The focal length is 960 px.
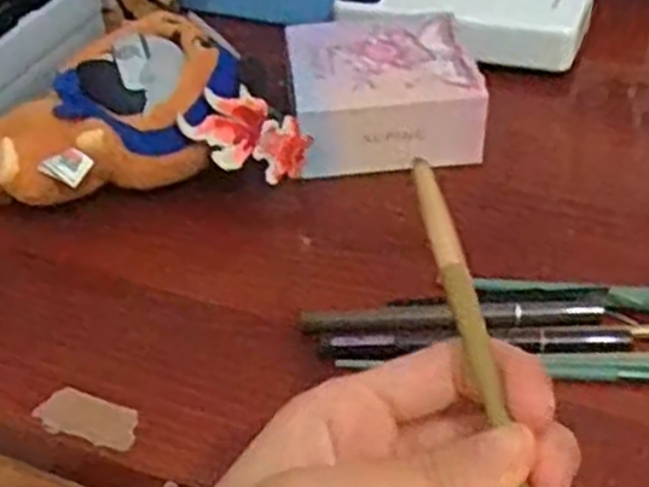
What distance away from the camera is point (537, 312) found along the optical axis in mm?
408

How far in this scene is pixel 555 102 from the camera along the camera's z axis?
1.902 ft

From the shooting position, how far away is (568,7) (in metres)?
0.570

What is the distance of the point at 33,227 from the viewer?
484 mm

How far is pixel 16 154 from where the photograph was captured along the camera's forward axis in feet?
1.450

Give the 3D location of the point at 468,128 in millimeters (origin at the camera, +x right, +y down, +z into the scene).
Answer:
(71, -56, 492)

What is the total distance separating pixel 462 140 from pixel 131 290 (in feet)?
0.604

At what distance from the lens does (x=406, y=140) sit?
494 mm

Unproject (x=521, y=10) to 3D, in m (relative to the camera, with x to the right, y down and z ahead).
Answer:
(0.110, -0.131, 0.567)

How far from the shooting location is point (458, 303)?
0.825 feet

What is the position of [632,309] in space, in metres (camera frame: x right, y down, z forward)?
(0.128, 0.029, 0.409)

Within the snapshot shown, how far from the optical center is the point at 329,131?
0.484m

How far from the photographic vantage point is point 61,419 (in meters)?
0.374
